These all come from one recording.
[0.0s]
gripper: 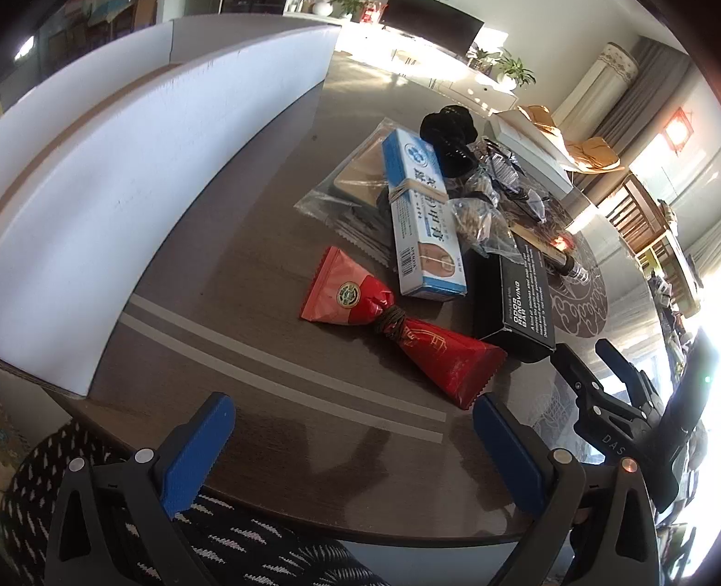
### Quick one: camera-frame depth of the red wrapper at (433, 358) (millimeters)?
roughly 140 millimeters

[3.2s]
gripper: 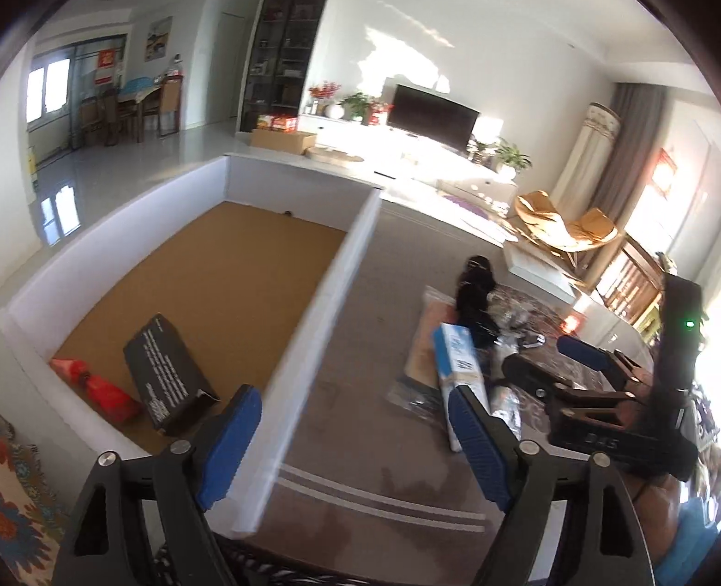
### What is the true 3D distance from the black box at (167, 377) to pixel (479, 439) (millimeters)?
roughly 241 millimeters

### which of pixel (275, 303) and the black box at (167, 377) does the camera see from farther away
pixel (275, 303)

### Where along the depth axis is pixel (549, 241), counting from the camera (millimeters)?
roughly 1885 millimeters

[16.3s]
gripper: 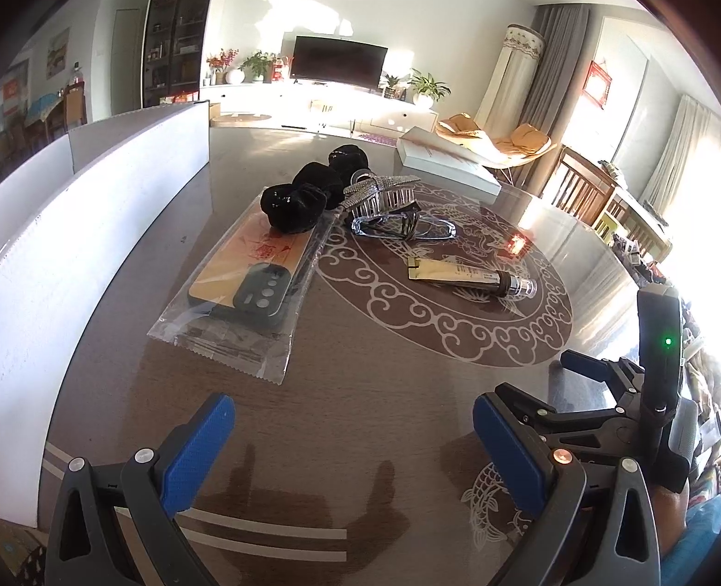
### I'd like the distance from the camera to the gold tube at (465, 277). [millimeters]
roughly 249 millimeters

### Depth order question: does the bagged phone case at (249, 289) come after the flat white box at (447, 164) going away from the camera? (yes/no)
no

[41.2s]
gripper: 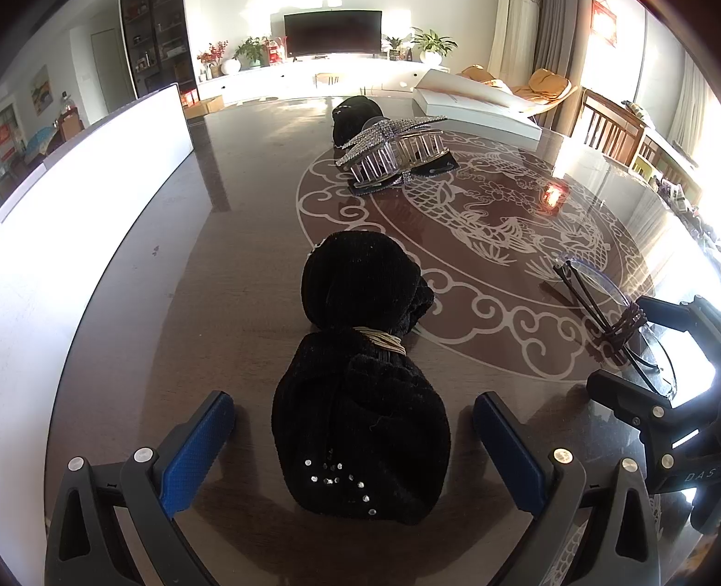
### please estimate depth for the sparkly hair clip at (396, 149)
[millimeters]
roughly 190 millimeters

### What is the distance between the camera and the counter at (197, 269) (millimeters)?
roughly 154 millimeters

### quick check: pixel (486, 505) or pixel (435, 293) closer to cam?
pixel (486, 505)

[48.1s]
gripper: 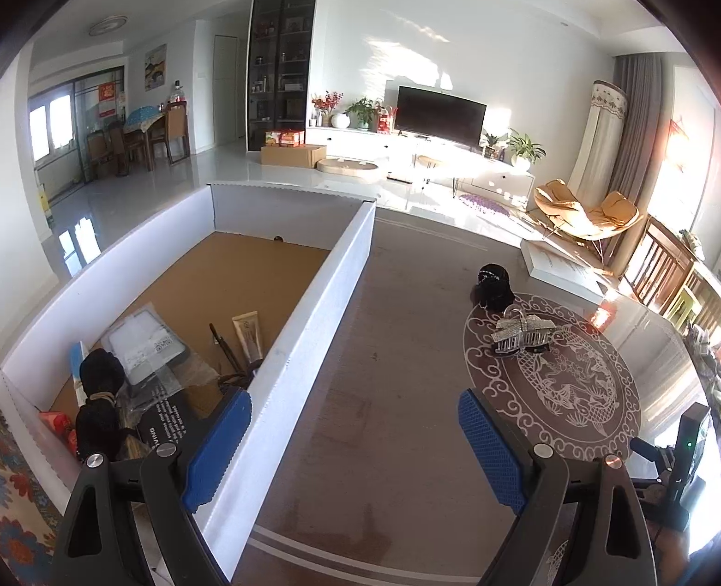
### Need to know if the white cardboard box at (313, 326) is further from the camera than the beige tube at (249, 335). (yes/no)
no

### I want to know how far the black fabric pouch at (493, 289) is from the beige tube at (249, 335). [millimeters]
roughly 353 millimeters

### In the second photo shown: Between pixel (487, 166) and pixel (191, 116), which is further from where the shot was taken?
pixel (191, 116)

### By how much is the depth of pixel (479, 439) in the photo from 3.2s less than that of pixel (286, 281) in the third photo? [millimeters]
120 millimeters

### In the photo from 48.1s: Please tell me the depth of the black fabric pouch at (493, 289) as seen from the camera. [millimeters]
roughly 405 millimeters

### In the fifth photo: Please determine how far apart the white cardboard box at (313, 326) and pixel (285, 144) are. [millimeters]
roughly 3049 millimeters

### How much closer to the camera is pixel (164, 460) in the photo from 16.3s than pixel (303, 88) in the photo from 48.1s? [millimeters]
2470 millimeters

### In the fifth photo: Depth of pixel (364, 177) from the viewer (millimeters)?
roughly 2620 millimeters

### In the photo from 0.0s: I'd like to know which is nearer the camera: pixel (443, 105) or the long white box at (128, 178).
the long white box at (128, 178)

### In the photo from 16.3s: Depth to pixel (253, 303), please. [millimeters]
roughly 177 millimeters

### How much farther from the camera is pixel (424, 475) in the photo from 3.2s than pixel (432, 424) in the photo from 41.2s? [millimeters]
146 millimeters

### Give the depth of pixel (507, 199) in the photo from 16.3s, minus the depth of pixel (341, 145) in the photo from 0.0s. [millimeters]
273 millimeters

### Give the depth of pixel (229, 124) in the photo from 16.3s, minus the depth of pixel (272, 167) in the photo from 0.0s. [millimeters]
1902 millimeters

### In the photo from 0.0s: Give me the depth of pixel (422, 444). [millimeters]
roughly 129 millimeters

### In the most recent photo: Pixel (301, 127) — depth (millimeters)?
roughly 2799 millimeters

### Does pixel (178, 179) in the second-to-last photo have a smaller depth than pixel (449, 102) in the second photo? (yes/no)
yes

